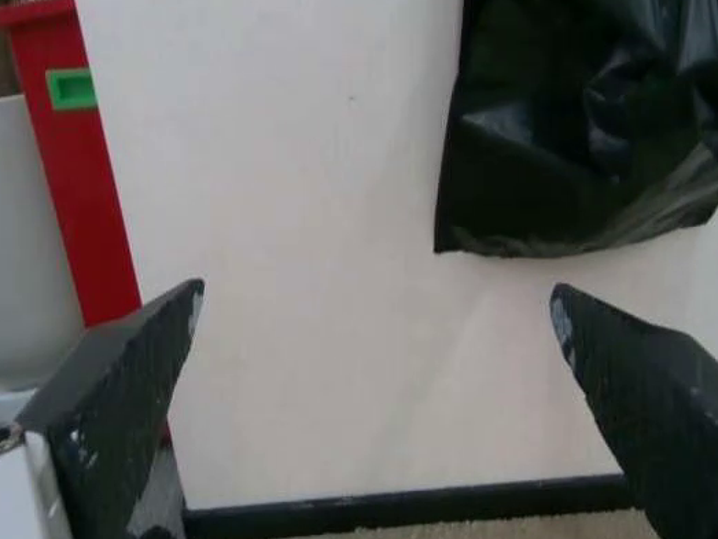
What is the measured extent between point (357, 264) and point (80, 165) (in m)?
0.420

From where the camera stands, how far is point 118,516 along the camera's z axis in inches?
3.28

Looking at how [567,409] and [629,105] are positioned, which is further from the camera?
[567,409]

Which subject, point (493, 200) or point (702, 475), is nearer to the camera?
point (702, 475)

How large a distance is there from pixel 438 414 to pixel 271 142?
362 millimetres

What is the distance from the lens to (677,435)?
8.1cm

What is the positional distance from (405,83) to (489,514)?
50.8 centimetres

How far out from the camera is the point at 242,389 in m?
0.600

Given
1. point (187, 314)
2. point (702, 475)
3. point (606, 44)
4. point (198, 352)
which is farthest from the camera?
point (198, 352)

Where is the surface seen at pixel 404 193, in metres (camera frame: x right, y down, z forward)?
(0.052, -0.066, 0.526)

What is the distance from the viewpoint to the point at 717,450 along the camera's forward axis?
0.240ft

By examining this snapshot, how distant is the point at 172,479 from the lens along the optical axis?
0.742 m

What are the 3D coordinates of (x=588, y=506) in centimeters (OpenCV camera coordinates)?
(36.0, 27.9, 70.1)

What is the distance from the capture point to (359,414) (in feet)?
2.050

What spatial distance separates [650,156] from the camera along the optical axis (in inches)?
18.13

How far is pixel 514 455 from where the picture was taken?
0.668 meters

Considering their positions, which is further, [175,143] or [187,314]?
[175,143]

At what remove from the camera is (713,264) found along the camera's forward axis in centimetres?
58.2

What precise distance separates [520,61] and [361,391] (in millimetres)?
358

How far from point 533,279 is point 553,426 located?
0.191 metres

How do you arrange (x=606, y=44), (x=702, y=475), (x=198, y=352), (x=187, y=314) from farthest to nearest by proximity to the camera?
(x=198, y=352) > (x=606, y=44) > (x=187, y=314) > (x=702, y=475)

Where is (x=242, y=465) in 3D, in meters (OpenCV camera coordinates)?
(-0.173, 0.217, 0.640)

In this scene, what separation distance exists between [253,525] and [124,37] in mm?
526
